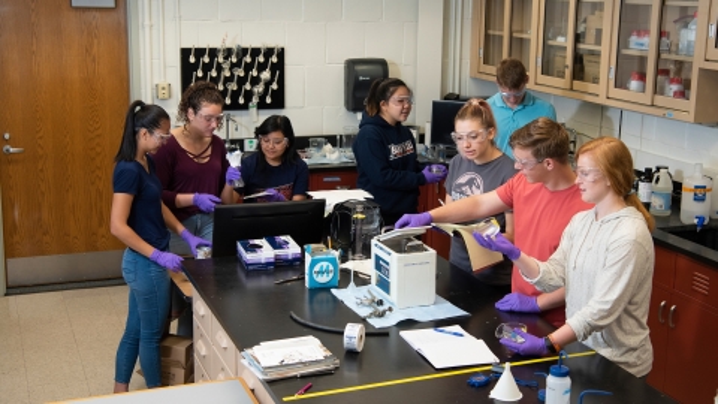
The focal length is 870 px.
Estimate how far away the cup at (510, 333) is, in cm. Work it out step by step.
Endpoints: (494, 333), (525, 339)
True span: about 9.4 cm
Span in pixels = sqrt((525 - 494)^2 + (339 - 333)^2) = 32 px
Distance from the camera = focal length * true span / span in pixels = 870 * 9.4 / 32 = 255.6 cm
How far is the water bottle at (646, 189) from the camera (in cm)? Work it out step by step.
Endpoints: (649, 167), (646, 210)
True span: about 21.9 cm
Span in pixels = sqrt((649 - 646)^2 + (210 - 167)^2) = 43 px
Distance from the camera = focal length * true span / span in pixels = 870 * 21.9 / 43 = 443.1 cm
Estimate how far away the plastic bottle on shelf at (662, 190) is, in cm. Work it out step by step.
Endpoints: (664, 165), (660, 215)
True span: about 25.3 cm
Span in pixels = sqrt((664 - 660)^2 + (215 - 165)^2) = 50 px
Distance from the camera = focal length * true span / span in pixels = 870 * 25.3 / 50 = 440.2 cm
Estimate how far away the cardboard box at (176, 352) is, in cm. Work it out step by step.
Endpoints: (183, 337), (183, 366)
True span: about 13.4 cm
Span in pixels = 366 - 337 = 29 px
Distance from the camera = focal length * true span / span in pixels = 870 * 13.4 / 29 = 402.0 cm
